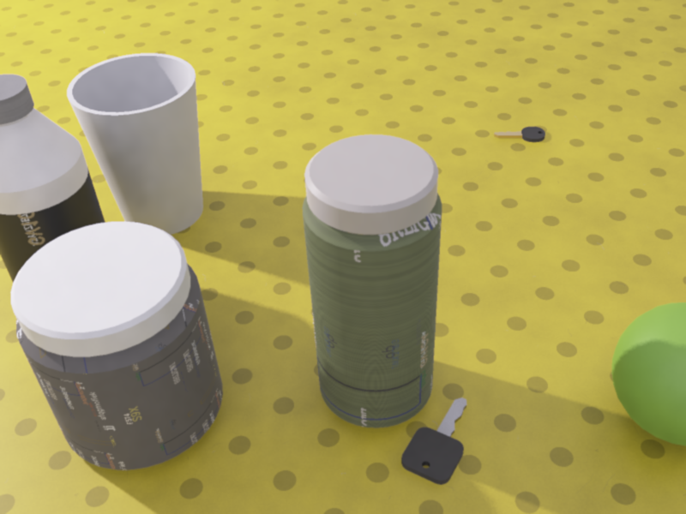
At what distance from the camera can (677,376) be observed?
1.127 feet

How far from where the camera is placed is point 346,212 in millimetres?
302

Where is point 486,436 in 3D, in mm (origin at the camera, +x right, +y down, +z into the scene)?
(74, 92, 389)

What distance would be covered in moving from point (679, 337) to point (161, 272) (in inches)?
9.45

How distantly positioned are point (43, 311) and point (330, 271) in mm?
126

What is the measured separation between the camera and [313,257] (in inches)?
13.07

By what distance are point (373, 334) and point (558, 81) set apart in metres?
0.409

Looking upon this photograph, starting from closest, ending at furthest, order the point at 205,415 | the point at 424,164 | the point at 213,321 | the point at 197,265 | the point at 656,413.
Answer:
the point at 424,164, the point at 656,413, the point at 205,415, the point at 213,321, the point at 197,265

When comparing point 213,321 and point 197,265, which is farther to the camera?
point 197,265

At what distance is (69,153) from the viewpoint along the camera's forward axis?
0.413 m

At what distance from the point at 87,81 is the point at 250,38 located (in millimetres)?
290

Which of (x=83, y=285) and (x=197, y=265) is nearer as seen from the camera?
(x=83, y=285)

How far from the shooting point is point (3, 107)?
0.383 meters

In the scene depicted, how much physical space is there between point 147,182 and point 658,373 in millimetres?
320

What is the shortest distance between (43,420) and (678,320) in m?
0.329

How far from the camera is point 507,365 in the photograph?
424mm

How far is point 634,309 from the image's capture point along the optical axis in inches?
17.79

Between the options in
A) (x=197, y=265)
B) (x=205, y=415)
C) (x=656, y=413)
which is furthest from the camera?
(x=197, y=265)

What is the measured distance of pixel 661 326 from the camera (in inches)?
14.12

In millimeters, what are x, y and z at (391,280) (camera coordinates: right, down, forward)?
(21, 10, 322)

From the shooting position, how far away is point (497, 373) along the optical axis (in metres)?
0.420

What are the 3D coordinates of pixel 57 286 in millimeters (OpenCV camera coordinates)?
(-129, 13, 341)
